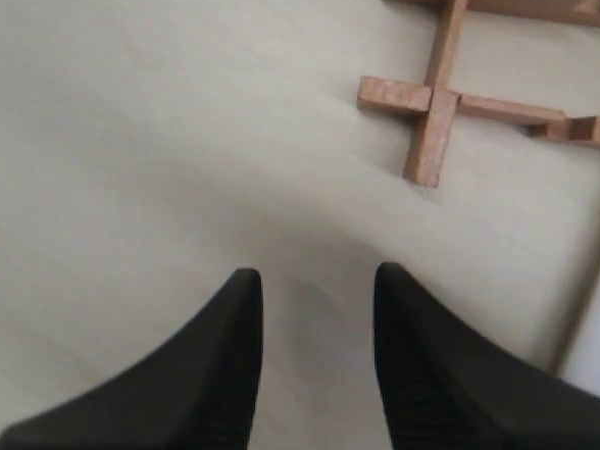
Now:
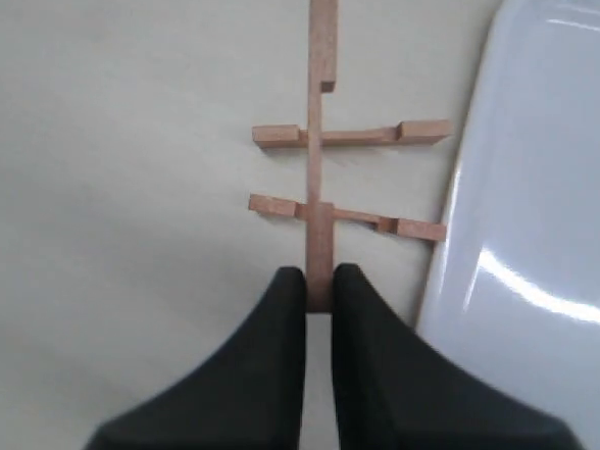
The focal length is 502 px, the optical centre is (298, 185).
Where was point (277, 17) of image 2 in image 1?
out of view
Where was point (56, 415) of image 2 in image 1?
[91, 336]
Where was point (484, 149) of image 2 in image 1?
out of view
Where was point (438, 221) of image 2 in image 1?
out of view
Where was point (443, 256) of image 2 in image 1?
out of view
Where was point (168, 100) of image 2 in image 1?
out of view
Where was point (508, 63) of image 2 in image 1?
out of view
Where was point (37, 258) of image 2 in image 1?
[73, 137]
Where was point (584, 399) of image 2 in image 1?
out of view
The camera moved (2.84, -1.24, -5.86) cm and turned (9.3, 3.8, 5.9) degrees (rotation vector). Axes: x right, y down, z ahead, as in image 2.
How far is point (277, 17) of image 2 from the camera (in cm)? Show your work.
Match in image 1: out of view, so can't triangulate
Estimated depth ≈ 22.2 cm
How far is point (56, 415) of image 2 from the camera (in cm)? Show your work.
Match in image 1: (91, 336)
Lens distortion: small
Corrected for the turn = (91, 336) rotated by (-9.3, -3.8, -5.9) degrees = (57, 462)
Parallax in y = 462 − 415 = 47 px
Pixels from centre = 462 − 185 = 277 px
Depth = (focal length × move down − pixels from centre × move ahead) ÷ parallax = (502 × (-1.24) − 277 × (-5.86)) ÷ 47 = (-622.48 − (-1623.22)) ÷ 47 = 1000.74 ÷ 47 = 21.3 cm
